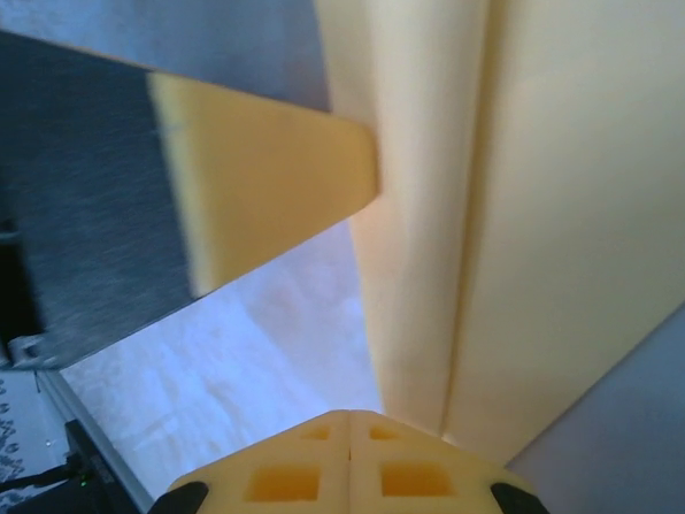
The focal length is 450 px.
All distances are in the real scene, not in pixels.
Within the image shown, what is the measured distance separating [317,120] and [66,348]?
0.176ft

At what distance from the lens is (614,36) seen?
0.061 metres

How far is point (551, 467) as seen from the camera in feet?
0.262

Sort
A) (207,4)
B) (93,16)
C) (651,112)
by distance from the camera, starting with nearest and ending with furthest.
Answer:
(651,112)
(207,4)
(93,16)

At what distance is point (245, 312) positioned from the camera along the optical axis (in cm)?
15.1

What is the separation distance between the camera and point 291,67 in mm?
111

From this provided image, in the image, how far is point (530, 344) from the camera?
0.079 meters

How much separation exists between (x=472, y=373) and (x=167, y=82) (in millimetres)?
74

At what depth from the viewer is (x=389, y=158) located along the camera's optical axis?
9.1cm

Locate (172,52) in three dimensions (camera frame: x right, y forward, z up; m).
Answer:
(-0.057, 0.153, 0.069)

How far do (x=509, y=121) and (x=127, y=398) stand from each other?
0.929 feet

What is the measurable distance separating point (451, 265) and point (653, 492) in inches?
1.90

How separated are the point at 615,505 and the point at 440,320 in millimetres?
42

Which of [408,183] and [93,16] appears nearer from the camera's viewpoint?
[408,183]

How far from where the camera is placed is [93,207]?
62mm

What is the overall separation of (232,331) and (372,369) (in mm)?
68

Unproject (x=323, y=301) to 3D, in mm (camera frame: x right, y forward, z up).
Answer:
(-5, 119, -12)

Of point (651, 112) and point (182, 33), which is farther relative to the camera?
point (182, 33)

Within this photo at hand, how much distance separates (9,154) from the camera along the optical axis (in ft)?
0.194

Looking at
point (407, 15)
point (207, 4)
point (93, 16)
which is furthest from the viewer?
point (93, 16)

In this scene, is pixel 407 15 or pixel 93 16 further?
pixel 93 16

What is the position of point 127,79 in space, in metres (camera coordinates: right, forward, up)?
(-0.028, 0.059, 0.023)

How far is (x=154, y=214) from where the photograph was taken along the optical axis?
6.3 cm
